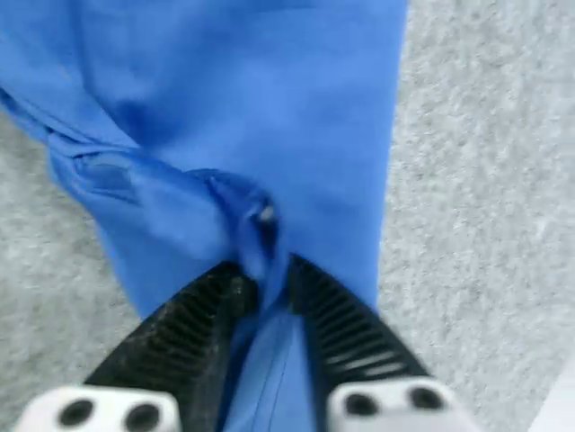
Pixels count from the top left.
Operator: Would the blue shirt at (252,90) be more than 8 cm from the camera in this shot? (Y/N)
Robot: Y
Operator: Along the viewing direction, how far away is the point at (510,107)?
Robot: roughly 20.8 cm
Operator: How far into the scene is the point at (89,42), counting from the camera?
Robot: roughly 12.4 cm
